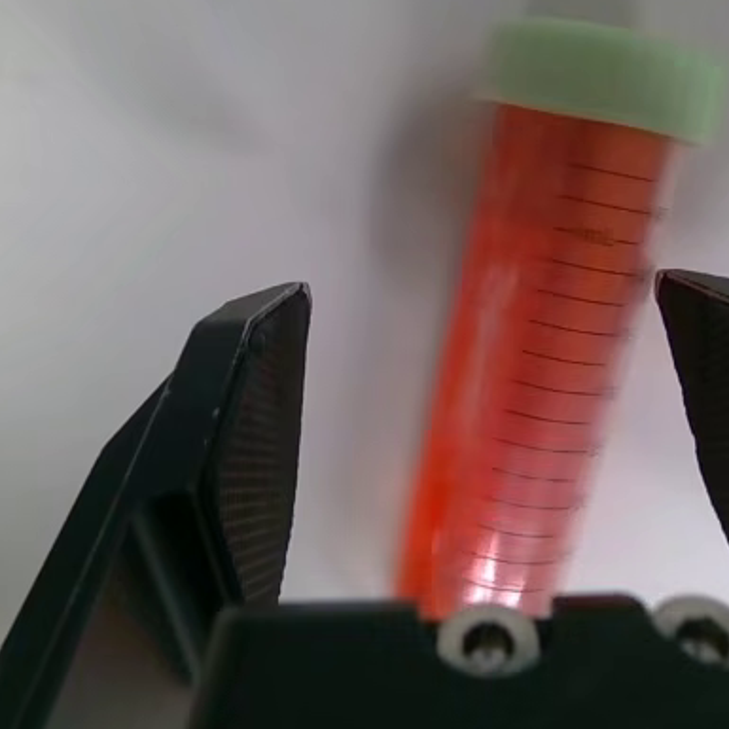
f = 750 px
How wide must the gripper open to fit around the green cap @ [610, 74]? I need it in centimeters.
1.2
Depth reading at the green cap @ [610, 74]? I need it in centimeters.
9.5
